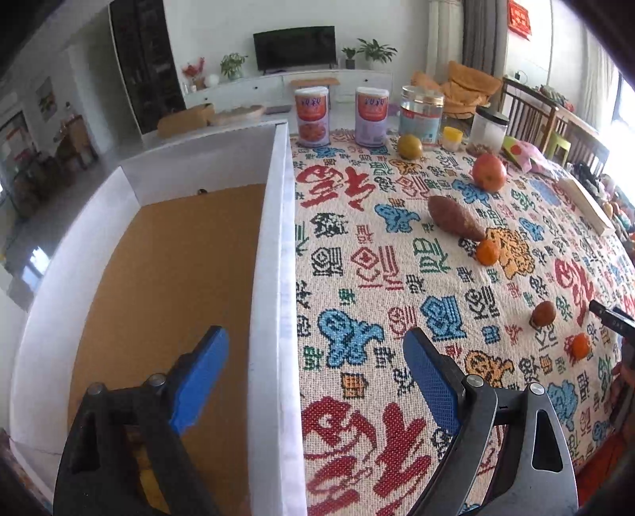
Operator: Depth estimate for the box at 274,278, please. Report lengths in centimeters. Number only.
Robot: 14
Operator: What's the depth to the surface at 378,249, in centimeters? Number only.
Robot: 28
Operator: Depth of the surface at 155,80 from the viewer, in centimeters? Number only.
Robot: 186
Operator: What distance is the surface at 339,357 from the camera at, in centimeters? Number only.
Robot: 21
